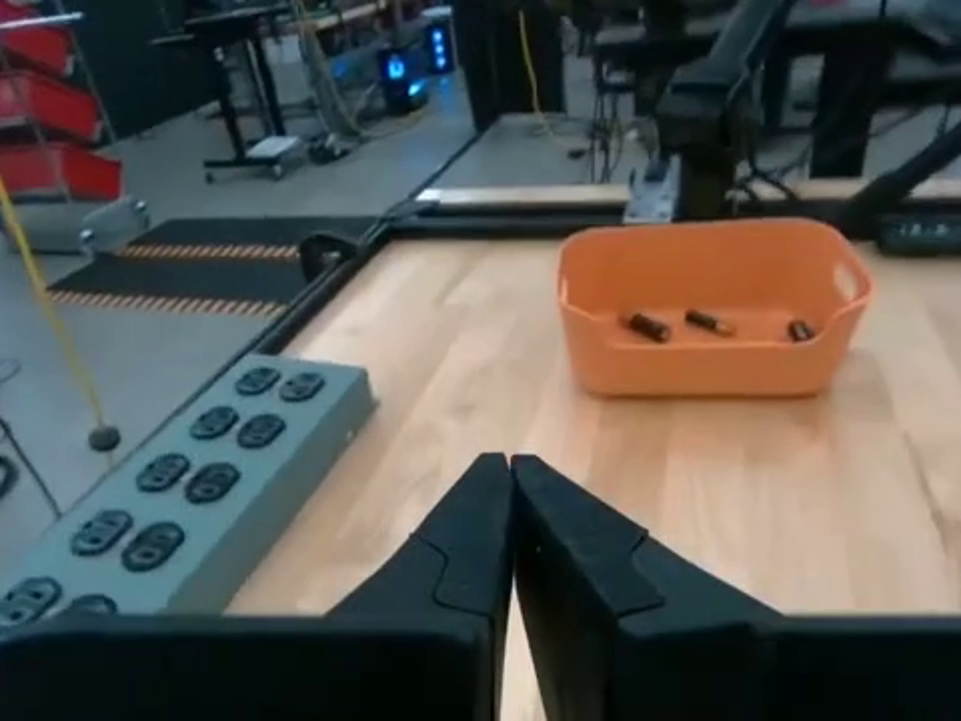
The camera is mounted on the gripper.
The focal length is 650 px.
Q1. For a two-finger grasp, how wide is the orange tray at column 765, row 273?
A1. I'd put it at 18.3 cm.

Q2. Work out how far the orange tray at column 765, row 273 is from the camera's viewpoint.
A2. Approximately 50.5 cm.

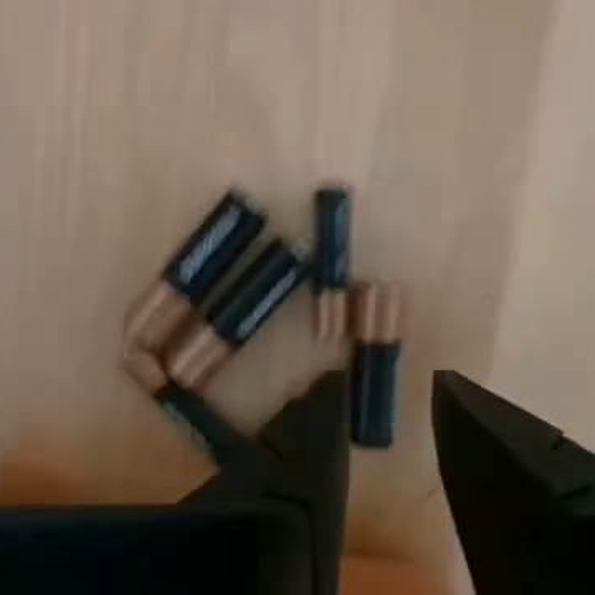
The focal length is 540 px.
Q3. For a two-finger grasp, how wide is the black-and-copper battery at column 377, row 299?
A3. I'd put it at 1.3 cm.

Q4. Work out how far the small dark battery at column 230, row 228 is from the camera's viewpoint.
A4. Approximately 14.3 cm.

